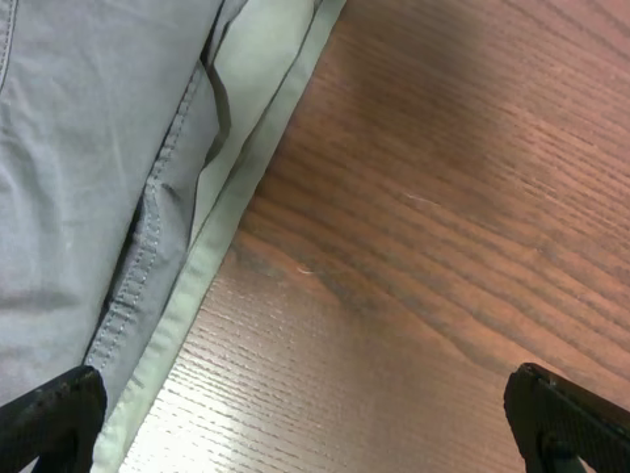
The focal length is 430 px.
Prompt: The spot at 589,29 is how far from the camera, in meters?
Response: 0.249 m

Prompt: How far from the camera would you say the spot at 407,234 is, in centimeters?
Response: 23.0 cm

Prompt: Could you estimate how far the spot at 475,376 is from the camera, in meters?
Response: 0.230 m

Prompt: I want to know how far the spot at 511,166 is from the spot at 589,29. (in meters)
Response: 0.097 m

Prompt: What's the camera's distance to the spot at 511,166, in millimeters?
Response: 239 mm

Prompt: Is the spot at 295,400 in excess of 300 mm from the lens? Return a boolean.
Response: false

